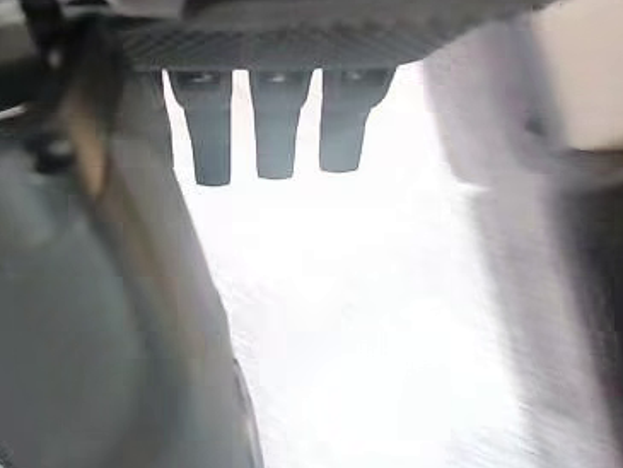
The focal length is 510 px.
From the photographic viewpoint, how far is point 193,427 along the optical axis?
0.074 metres

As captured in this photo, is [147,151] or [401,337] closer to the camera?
[147,151]

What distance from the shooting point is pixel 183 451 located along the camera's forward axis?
0.075 meters

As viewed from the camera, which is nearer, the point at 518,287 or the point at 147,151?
the point at 147,151

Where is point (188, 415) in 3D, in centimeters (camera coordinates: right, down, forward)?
(-1.8, 2.6, 7.2)

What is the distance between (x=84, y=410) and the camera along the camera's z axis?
0.212ft

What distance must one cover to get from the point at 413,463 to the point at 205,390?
0.545 metres

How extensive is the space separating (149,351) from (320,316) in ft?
1.598

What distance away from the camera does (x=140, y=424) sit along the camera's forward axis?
69mm

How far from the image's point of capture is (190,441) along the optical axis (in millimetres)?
75

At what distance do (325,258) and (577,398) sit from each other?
344mm

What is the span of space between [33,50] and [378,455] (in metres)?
0.560

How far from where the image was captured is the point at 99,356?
6.1cm

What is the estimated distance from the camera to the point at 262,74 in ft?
0.329

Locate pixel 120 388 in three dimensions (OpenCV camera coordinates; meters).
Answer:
(-0.025, 0.020, 0.065)

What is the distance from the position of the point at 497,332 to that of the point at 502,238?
112mm

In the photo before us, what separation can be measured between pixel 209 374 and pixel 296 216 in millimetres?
484

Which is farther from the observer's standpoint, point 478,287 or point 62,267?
point 478,287

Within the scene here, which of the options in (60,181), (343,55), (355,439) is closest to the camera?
(60,181)

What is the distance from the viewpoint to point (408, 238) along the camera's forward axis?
23.85 inches

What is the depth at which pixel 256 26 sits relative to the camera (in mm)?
60

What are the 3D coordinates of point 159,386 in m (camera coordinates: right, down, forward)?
(-0.020, 0.020, 0.067)

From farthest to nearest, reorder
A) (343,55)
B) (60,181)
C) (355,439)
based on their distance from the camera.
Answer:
(355,439), (343,55), (60,181)
